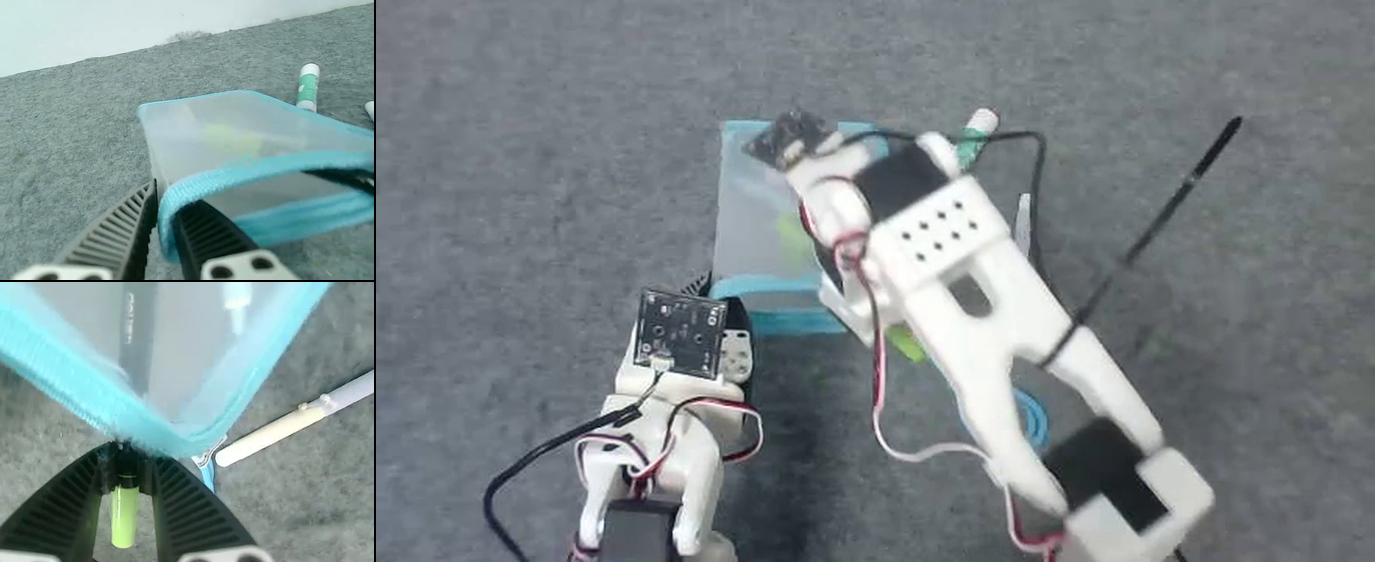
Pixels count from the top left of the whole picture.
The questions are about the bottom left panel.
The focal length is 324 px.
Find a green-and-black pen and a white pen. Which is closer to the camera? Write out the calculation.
Green-and-black pen: at (124, 514), depth ≈ 13.3 cm
White pen: at (303, 424), depth ≈ 20.5 cm
Depths: 13.3 < 20.5
Answer: green-and-black pen
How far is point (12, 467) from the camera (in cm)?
22.8
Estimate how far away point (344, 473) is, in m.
0.230
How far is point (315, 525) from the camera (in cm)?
24.8
